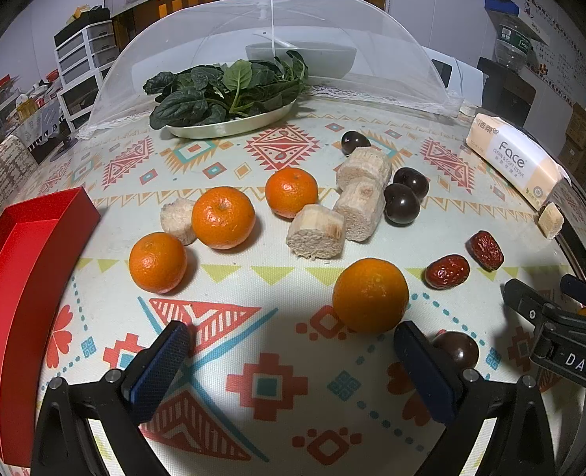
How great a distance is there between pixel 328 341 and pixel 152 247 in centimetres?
10.0

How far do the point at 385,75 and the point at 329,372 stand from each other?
39.0 centimetres

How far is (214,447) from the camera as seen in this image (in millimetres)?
73

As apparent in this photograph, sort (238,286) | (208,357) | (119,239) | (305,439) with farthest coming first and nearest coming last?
(119,239)
(238,286)
(208,357)
(305,439)

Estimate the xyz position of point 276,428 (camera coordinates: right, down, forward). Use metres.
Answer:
(-0.007, 0.083, 0.081)

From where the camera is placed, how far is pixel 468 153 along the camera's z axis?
0.796 ft

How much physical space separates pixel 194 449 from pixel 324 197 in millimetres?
174

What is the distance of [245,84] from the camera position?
0.219 m

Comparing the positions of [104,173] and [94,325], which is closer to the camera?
[94,325]

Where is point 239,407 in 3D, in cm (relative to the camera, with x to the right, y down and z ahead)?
(-2.4, 7.5, 8.7)

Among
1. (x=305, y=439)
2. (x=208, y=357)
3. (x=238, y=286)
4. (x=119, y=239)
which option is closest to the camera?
(x=305, y=439)

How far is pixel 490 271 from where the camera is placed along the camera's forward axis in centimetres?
13.1

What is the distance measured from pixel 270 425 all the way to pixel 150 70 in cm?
95.3

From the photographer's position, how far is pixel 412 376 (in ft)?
0.264

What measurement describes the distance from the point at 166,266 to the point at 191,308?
0.027 metres

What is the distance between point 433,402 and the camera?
60 millimetres

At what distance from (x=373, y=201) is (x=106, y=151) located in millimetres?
347

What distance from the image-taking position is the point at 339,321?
0.377 ft

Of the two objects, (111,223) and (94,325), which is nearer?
(94,325)

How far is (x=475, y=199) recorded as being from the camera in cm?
18.2

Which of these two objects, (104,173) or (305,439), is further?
(104,173)

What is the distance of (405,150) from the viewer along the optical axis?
225 millimetres

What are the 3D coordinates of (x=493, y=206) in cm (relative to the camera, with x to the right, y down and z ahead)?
(19.7, -3.5, 17.7)
